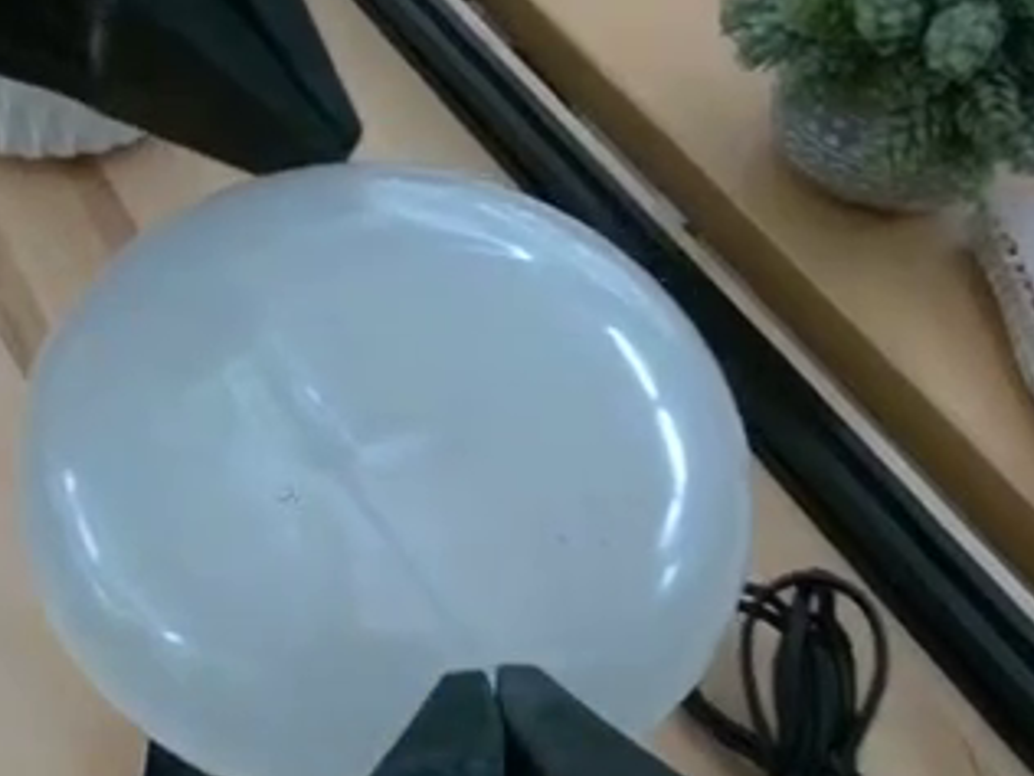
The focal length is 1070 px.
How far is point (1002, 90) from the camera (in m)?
0.334
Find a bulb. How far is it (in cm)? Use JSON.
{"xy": [387, 453], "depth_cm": 14.0}
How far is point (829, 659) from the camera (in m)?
0.293
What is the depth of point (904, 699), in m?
0.302
